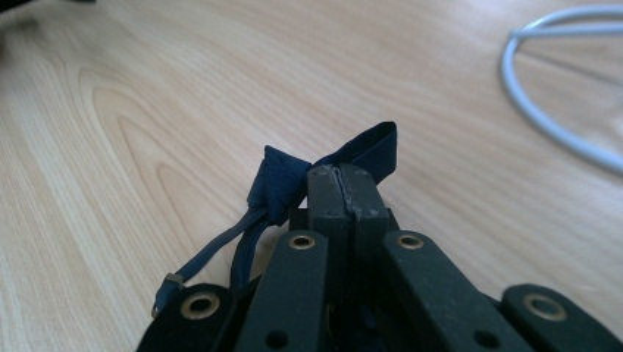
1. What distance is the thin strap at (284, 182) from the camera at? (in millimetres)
Its depth is about 113mm.
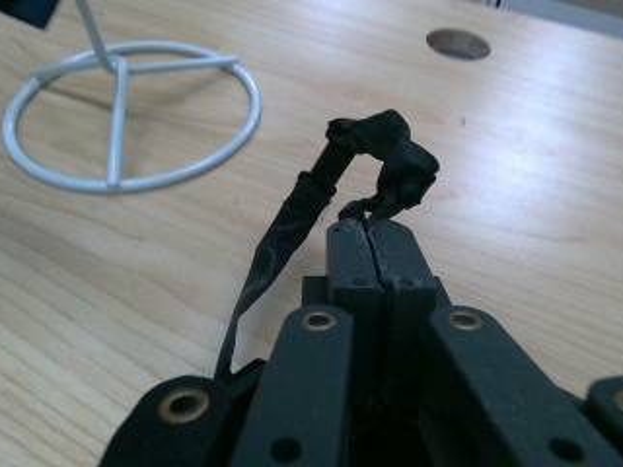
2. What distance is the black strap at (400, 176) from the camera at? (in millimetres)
Its depth is about 118mm.
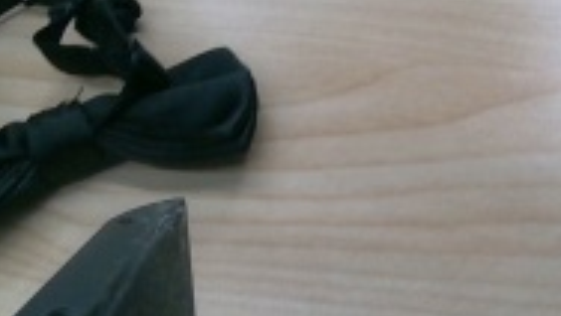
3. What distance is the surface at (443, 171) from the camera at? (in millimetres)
Its depth is about 153mm.
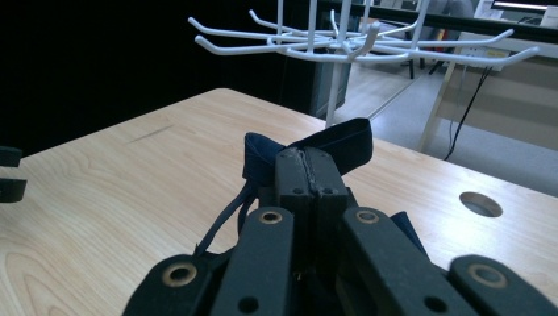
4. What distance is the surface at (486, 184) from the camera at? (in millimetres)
Its depth is about 411mm.
